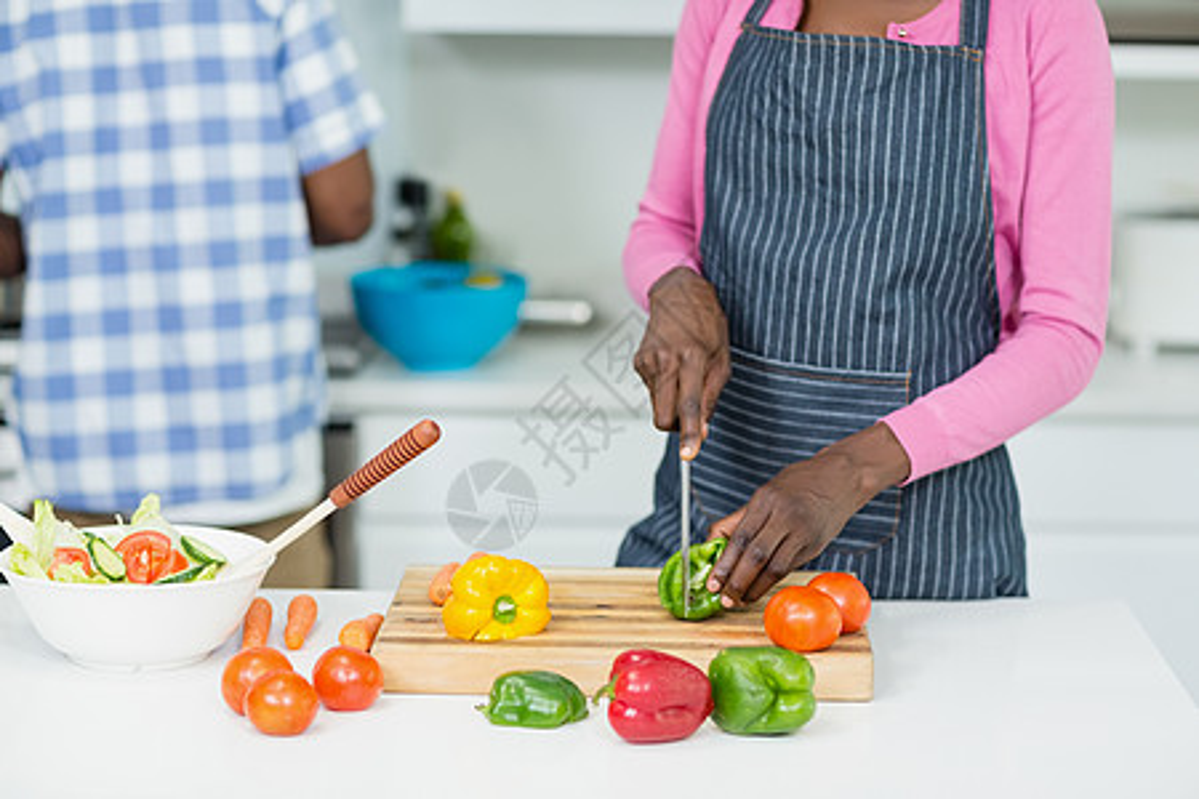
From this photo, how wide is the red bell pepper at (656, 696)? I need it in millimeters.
That'd be about 73 millimeters.
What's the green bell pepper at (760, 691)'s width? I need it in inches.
The green bell pepper at (760, 691): about 3.4 inches.
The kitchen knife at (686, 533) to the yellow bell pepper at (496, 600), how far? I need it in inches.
Somewhere around 7.2 inches.
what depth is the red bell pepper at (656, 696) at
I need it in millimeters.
Depth: 1999 millimeters.
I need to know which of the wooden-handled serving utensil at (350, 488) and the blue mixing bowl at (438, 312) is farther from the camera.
It's the blue mixing bowl.
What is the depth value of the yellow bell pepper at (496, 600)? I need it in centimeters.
It's roughly 216.2 centimeters from the lens.
